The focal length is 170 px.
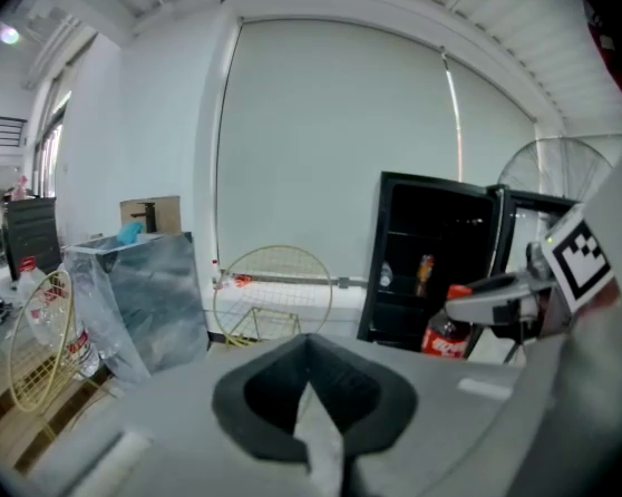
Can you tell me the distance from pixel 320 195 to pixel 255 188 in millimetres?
414

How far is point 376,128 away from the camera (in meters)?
0.922

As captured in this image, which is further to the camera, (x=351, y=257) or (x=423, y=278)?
(x=351, y=257)

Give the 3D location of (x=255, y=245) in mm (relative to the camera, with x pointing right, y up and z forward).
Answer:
(-370, 20, 1102)

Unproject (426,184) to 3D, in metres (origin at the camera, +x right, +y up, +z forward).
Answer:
(0.324, 0.181, 0.412)

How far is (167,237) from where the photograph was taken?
623 millimetres

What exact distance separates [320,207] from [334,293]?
0.574 meters

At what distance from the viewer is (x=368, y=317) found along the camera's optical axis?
1.704ft

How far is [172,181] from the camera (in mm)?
776

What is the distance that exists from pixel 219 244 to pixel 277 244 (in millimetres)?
422

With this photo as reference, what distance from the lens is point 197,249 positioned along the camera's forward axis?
0.882 meters

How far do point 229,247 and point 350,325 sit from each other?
0.960 meters

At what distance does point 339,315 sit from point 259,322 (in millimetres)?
499

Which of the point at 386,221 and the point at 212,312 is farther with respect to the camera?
the point at 212,312

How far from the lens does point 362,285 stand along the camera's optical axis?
120.8 cm

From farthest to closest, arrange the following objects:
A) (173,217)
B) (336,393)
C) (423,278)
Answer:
1. (173,217)
2. (423,278)
3. (336,393)

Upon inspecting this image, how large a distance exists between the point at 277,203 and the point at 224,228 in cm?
40.6

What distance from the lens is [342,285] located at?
3.878 feet

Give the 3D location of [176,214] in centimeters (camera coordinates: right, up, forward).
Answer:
(-76.8, 20.1, 80.5)

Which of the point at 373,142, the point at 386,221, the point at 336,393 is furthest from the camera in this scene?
the point at 373,142

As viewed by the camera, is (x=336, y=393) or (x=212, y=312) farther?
(x=212, y=312)

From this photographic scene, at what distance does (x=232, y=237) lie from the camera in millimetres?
1087

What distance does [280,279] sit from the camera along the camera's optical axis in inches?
47.30
